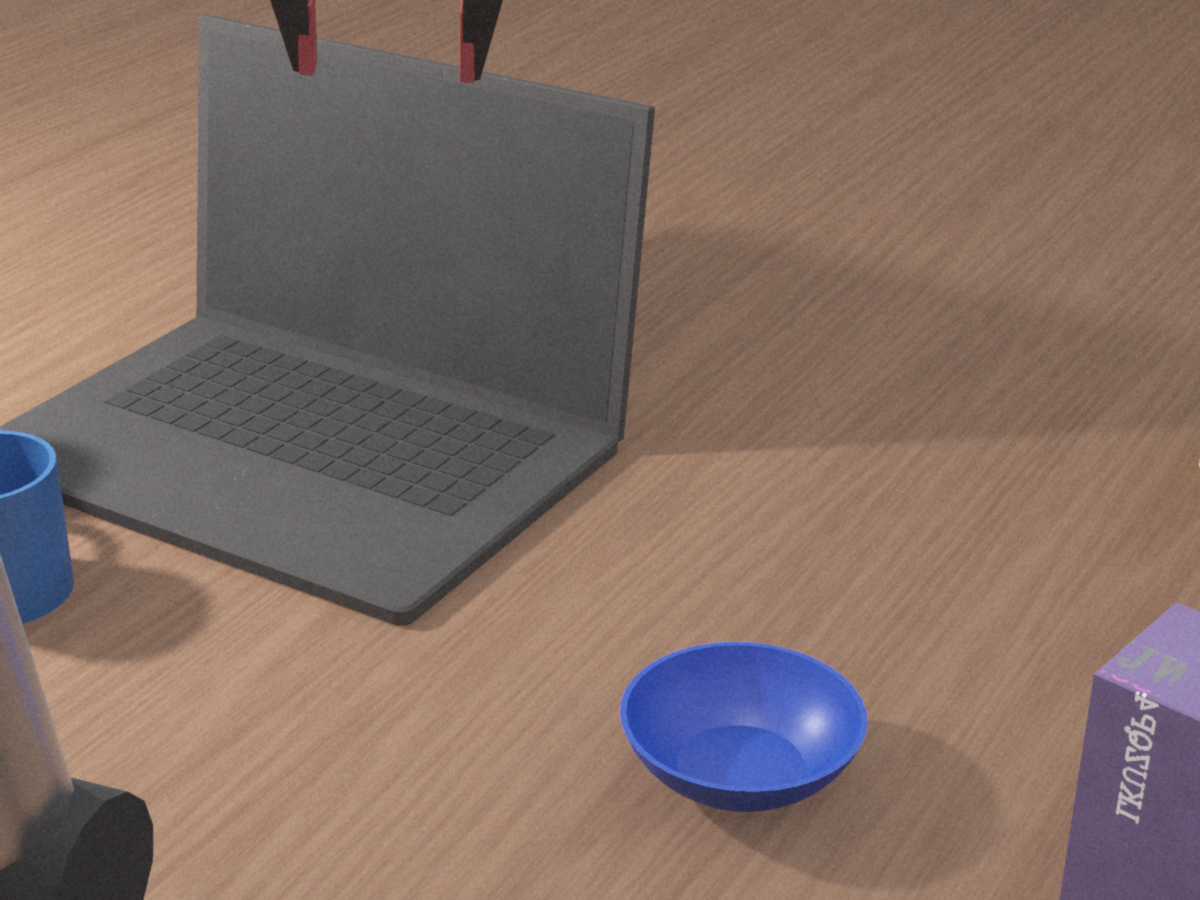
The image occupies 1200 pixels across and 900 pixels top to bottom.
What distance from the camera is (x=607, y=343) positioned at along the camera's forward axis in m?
1.204

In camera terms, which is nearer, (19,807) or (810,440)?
(19,807)

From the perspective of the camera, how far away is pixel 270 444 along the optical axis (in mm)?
1211

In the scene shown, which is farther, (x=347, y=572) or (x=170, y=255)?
(x=170, y=255)

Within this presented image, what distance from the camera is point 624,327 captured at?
1195 mm

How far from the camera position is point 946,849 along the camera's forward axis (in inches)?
35.91

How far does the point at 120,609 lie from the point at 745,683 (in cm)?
34.2

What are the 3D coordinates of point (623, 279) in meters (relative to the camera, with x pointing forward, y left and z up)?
(1.186, -0.014, 0.101)

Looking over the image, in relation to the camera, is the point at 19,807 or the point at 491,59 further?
the point at 491,59

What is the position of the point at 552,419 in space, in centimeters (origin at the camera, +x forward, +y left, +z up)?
(124.1, 2.9, 1.9)

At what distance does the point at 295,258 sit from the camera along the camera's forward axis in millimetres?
1309

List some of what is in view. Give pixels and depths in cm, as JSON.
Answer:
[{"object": "bowl", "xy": [743, 724], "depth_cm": 98.5}]

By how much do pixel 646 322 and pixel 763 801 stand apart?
548 millimetres

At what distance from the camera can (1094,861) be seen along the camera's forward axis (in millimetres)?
703

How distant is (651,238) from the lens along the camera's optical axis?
4.974 ft

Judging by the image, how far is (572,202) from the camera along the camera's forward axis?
46.80 inches

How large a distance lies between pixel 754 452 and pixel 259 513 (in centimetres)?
30.4

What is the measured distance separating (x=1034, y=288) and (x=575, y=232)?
40.9cm
